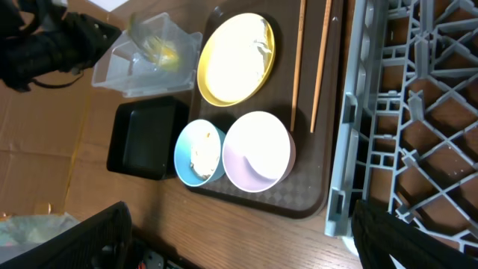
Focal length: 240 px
- How far vertically does the wooden chopstick at (x=323, y=53) sit from the gripper's forward line, in the gripper's own frame?
- 1.2 inches up
- To center the gripper on the wooden chopstick at (x=323, y=53), go left or right?
- right
- I want to know how far the wooden chopstick at (x=323, y=53) is from the camera.
- 14.3 inches
